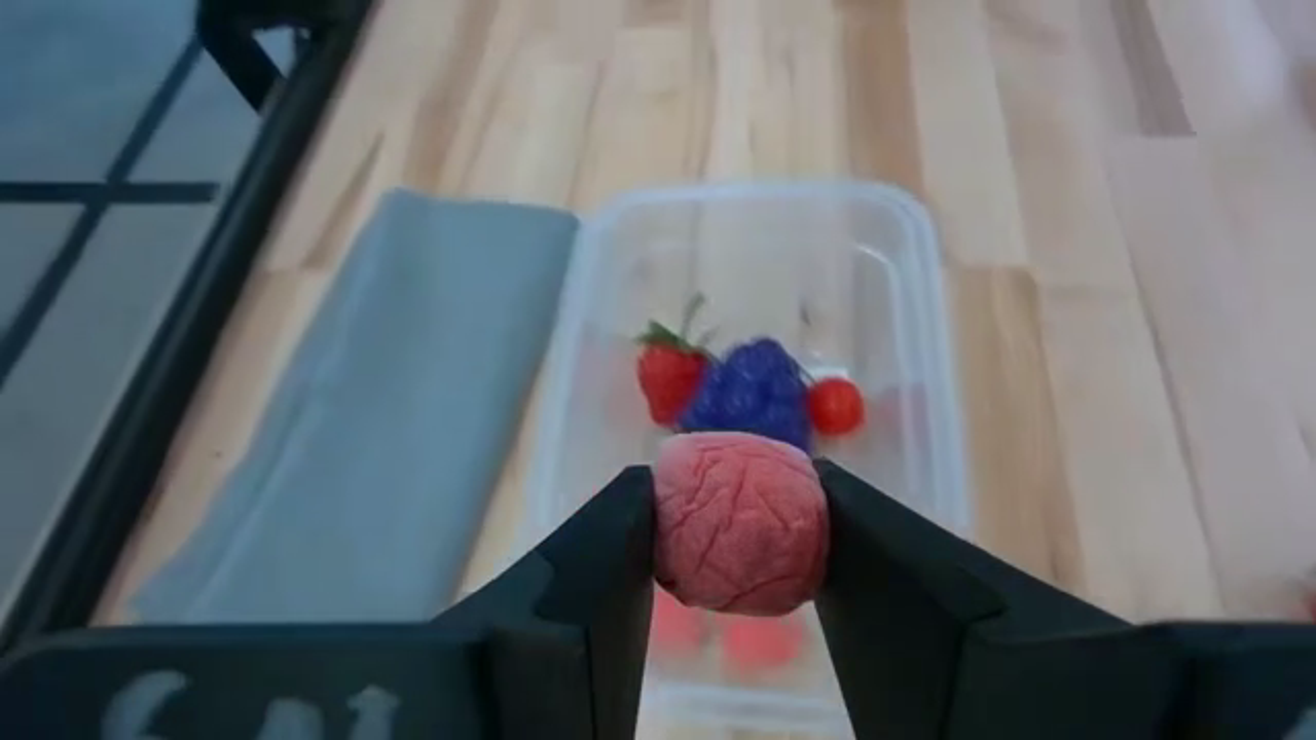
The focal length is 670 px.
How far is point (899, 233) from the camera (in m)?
0.227
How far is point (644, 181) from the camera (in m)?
0.359
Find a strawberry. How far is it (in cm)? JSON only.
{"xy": [673, 360], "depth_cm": 26.9}
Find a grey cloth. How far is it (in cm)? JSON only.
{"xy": [336, 535], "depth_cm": 27.2}
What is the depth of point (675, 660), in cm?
24.5
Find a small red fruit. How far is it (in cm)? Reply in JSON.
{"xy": [833, 393], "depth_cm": 26.4}
